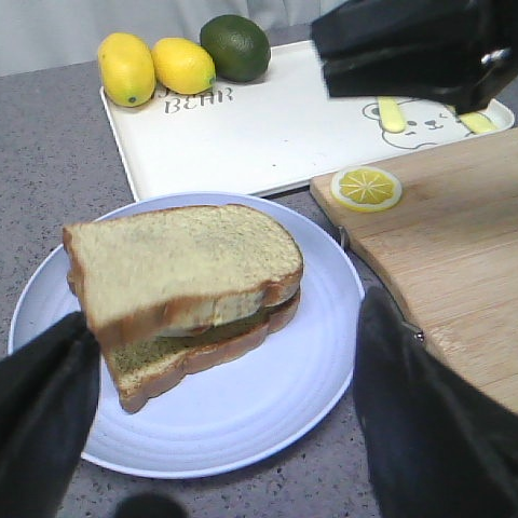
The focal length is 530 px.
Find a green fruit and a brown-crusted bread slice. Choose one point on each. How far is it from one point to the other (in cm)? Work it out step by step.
Green fruit: at (237, 43), depth: about 57.8 cm
Brown-crusted bread slice: at (169, 270), depth: about 32.2 cm
Gap across the image: about 23.3 cm
Depth gap = 57.8 - 32.2 = 25.6 cm
Distance = sqrt(gap across the image^2 + depth gap^2) = sqrt(23.3^2 + 25.6^2) = 34.6 cm
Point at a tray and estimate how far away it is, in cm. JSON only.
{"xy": [259, 137], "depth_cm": 53.1}
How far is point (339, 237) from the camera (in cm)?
42.1
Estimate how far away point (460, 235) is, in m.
0.395
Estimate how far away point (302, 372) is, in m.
0.330
